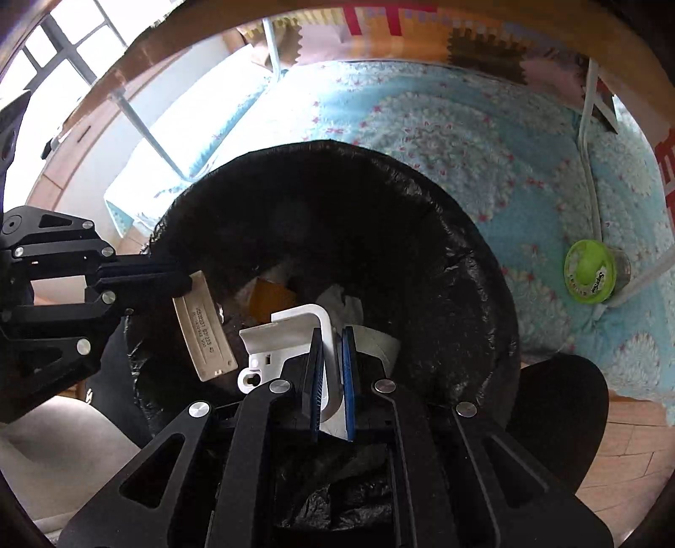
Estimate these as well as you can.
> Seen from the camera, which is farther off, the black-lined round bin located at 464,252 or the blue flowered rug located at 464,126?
The blue flowered rug lies farther out.
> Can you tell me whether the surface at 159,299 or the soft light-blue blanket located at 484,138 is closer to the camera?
the surface at 159,299
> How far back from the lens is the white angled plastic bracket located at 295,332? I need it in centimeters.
12.7 cm, roughly.
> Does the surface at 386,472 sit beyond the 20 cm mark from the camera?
nope
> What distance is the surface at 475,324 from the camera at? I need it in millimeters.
The surface at 475,324 sits about 99 mm away.
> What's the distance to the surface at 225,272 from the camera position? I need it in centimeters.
About 22.3 cm from the camera.
